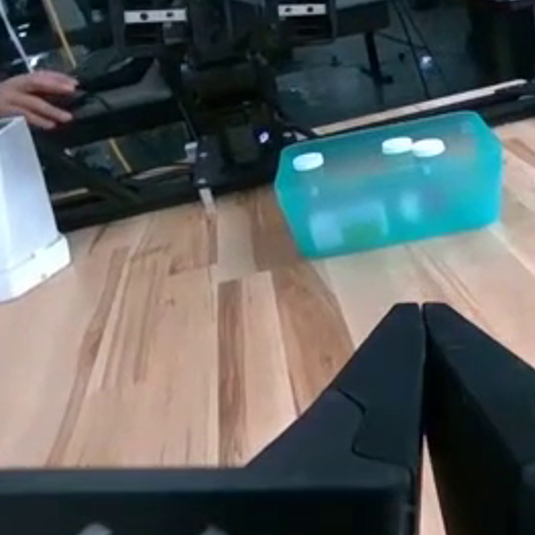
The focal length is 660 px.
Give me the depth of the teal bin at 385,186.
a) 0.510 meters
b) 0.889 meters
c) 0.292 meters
a

